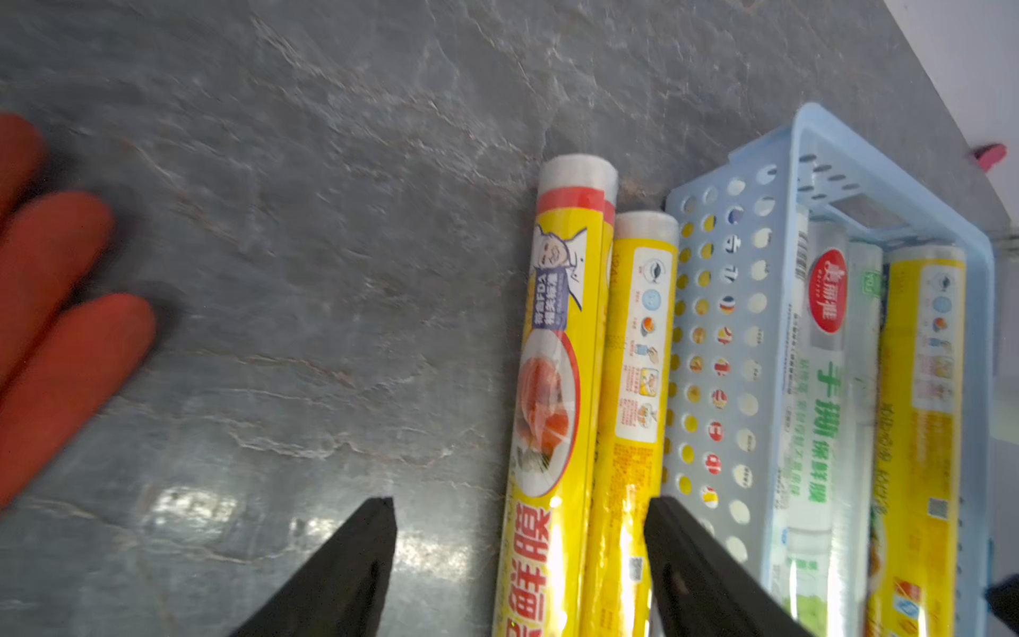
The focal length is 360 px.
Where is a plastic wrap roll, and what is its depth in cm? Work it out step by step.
Position in the image: (568, 280)
Opposite edges: (516, 393), (597, 401)
Size in pixels = sqrt((597 - 516)^2 + (401 - 393)^2) = 81 px
True size: about 3.7 cm
Depth = focal length * true size / size in pixels = 360 * 3.7 / 81 = 16.4 cm
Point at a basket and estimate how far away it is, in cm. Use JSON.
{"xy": [812, 164], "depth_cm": 19.4}
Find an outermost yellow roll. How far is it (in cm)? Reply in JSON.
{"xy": [914, 514], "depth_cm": 22.4}
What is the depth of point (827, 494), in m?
0.220
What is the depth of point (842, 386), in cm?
23.6
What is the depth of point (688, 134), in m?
0.248
